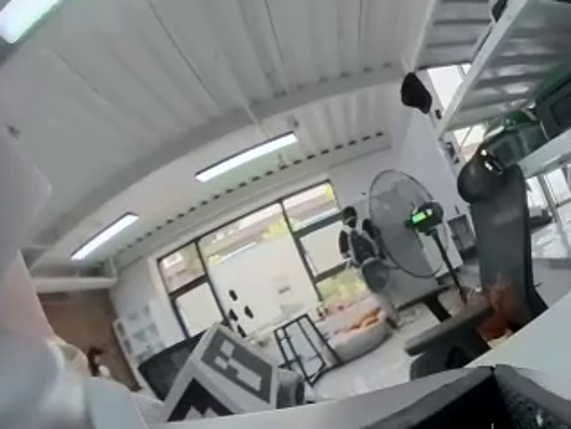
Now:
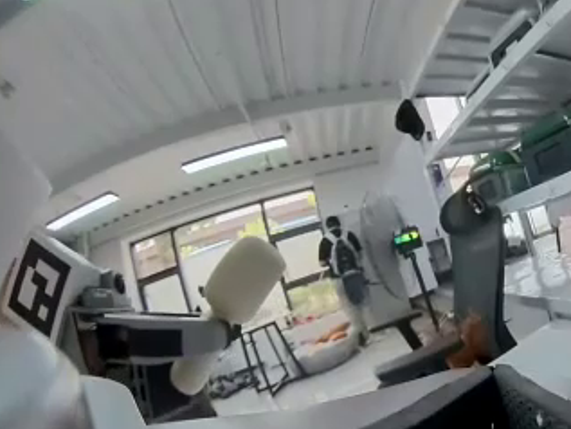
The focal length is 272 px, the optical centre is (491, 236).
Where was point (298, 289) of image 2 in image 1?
[326, 280]
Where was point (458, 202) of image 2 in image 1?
[475, 166]
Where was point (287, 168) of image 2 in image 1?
[301, 164]
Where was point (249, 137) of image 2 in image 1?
[258, 138]
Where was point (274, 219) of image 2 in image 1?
[296, 216]
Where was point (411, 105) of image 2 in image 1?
[415, 78]
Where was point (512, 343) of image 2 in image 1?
[543, 306]
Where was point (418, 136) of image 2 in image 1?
[426, 109]
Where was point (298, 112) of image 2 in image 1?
[303, 106]
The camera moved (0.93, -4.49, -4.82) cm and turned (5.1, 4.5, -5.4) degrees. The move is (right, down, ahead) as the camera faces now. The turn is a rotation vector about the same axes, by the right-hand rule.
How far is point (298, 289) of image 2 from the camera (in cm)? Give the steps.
Match in image 1: (326, 280)
Lens distortion: too large to triangulate
Depth by eye ≈ 368.2 cm
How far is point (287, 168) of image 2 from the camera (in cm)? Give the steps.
Match in image 1: (301, 164)
Lens distortion: too large to triangulate
Depth by eye ≈ 368.4 cm
